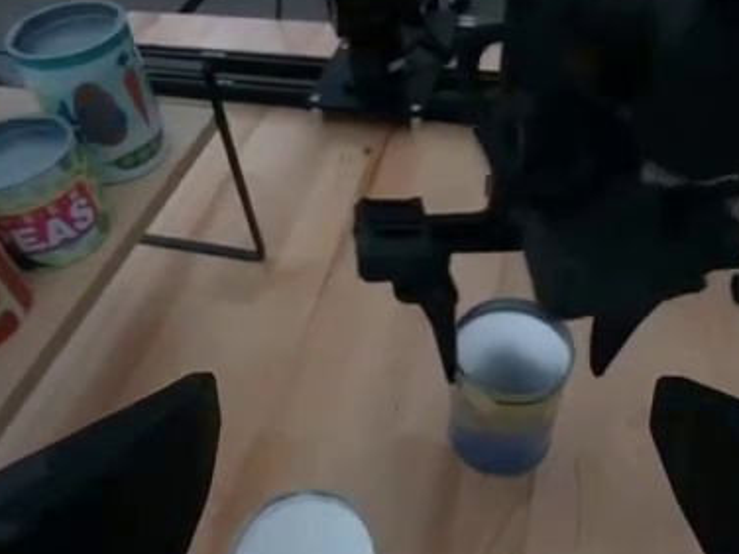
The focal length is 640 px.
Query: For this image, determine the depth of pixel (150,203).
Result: about 38.3cm
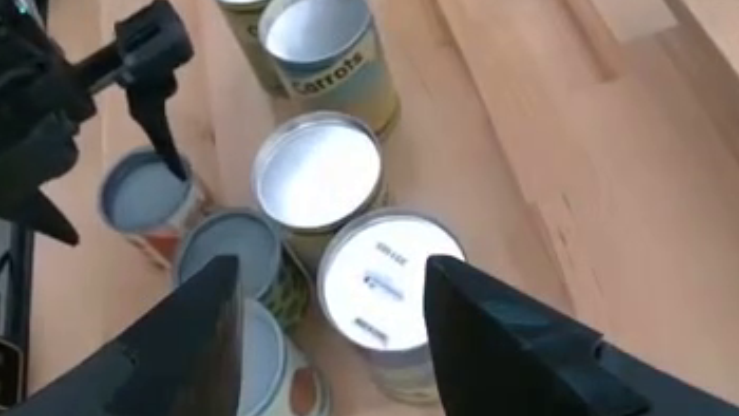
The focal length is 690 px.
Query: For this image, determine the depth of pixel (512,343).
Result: about 7.9cm
